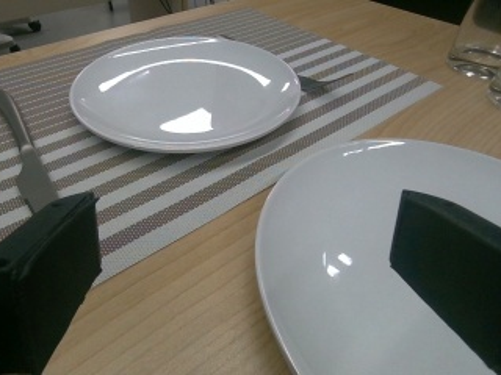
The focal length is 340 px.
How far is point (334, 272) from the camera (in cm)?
18.4
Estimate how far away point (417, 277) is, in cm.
8.9
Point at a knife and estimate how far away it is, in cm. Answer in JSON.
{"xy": [36, 186], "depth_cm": 22.6}
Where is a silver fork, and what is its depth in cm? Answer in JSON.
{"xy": [310, 83], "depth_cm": 33.5}
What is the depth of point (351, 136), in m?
0.274
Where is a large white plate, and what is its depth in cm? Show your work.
Position in the image: (190, 94)
Endpoints: (71, 95), (299, 95)
Size in pixels = 299 - 71 = 228 px
Physical size ~ 19.2 cm
Depth = focal length * physical size / size in pixels = 340 * 19.2 / 228 = 28.6 cm
